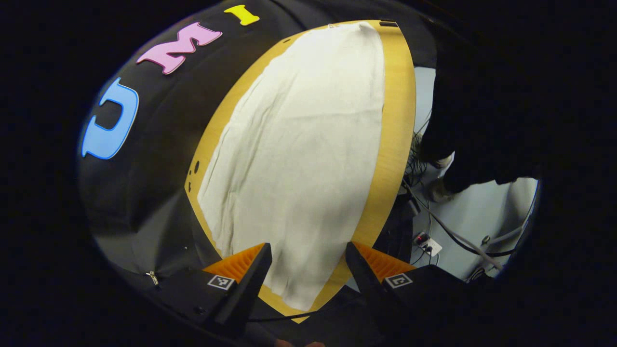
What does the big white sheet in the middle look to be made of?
Fabric
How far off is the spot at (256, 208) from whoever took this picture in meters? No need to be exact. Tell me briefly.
It's 0.23 m away.
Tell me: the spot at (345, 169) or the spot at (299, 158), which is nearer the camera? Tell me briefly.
That's the spot at (345, 169).
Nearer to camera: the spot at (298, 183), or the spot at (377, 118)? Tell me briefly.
The spot at (377, 118) is nearer the lens.
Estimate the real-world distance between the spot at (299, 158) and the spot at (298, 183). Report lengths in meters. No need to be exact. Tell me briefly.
Best guess: 0.04 m.
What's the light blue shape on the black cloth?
A letter U
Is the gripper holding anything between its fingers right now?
No, the fingers are open with nothing gripped between them.
